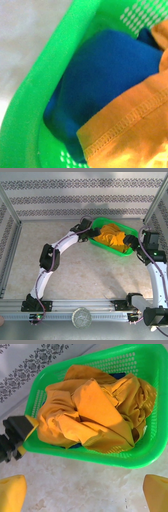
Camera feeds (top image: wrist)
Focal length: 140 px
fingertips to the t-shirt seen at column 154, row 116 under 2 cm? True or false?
False.
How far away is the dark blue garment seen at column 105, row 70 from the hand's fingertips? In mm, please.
The straight-line distance between the gripper tips and the dark blue garment seen at column 105, row 70 is 60 mm.
